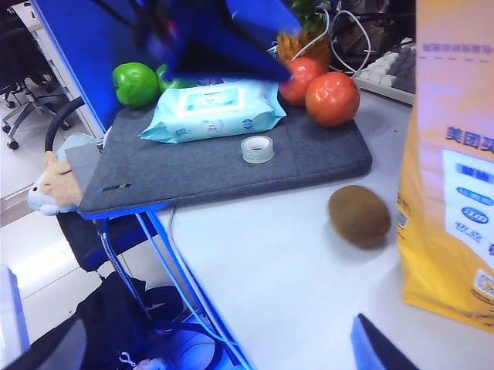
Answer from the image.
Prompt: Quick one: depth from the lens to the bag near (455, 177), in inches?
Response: ~7.9 in.

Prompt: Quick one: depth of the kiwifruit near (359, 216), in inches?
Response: ~14.6 in.

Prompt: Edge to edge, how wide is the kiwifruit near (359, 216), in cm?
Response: ~6.8 cm.

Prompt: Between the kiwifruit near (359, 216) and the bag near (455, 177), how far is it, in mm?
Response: ~175 mm.

